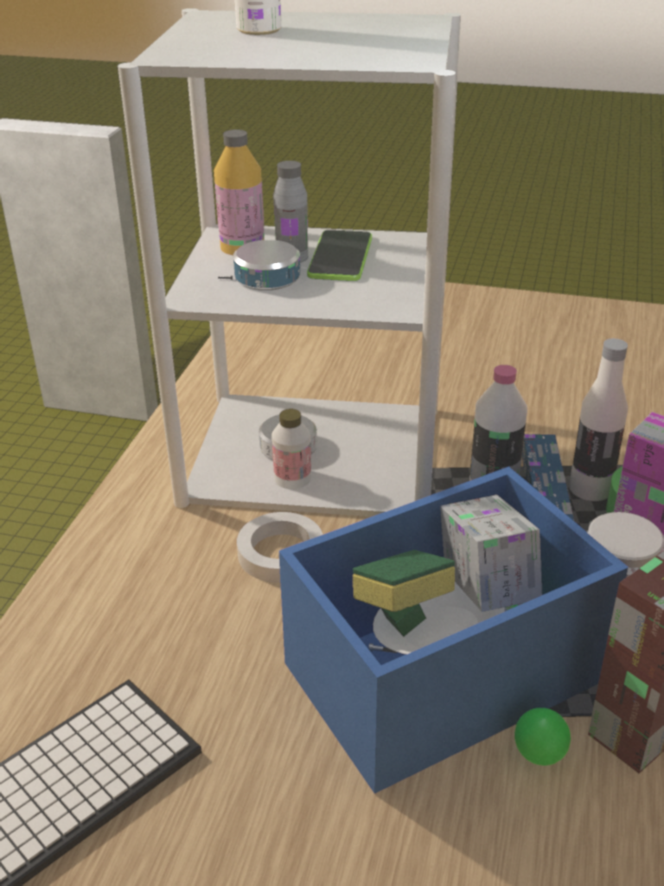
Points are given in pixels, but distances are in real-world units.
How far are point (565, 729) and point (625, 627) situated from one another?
0.13m

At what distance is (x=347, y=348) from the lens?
68.79 inches

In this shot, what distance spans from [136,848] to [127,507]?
1.747ft

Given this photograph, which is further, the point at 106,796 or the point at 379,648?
the point at 379,648

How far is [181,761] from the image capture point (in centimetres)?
102.3

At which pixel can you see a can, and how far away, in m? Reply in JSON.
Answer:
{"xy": [266, 265], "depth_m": 1.241}

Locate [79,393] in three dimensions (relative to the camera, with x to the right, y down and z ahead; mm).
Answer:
(-673, -133, 2665)

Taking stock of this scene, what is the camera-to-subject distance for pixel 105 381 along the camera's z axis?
262.0 centimetres

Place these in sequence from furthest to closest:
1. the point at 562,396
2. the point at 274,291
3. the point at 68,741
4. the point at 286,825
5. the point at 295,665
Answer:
the point at 562,396 > the point at 274,291 > the point at 295,665 > the point at 68,741 > the point at 286,825

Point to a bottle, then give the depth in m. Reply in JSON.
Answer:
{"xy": [499, 426], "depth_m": 1.322}

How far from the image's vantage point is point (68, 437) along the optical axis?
2606mm

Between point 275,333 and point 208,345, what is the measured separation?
123 mm

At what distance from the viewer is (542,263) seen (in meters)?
3.45

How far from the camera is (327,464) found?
144.4 cm

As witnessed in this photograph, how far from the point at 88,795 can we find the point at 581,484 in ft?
2.50

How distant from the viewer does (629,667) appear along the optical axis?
0.97 metres

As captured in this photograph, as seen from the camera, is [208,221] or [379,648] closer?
[379,648]

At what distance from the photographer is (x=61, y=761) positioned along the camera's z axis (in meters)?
1.02

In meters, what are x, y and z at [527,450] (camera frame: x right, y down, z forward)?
(0.279, 0.010, 1.422)
